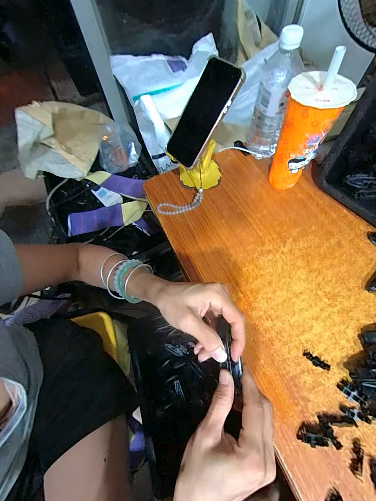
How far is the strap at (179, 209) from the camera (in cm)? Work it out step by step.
Edge pixels: (156, 211), (203, 194)
Physical span ≈ 9.9 cm
Span in pixels = √((203 - 156)² + (211 - 194)²) = 50 px
Focal length ≈ 220 px
Distance = focal length · physical span / span in pixels = 220 · 9.9 / 50 = 43.6 cm
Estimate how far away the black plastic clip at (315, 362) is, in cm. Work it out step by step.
Edge pixels: (302, 352), (329, 370)
Physical span ≈ 4.6 cm
Span in pixels = √((329 - 302)² + (370 - 352)²) = 32 px
Distance = focal length · physical span / span in pixels = 220 · 4.6 / 32 = 31.6 cm
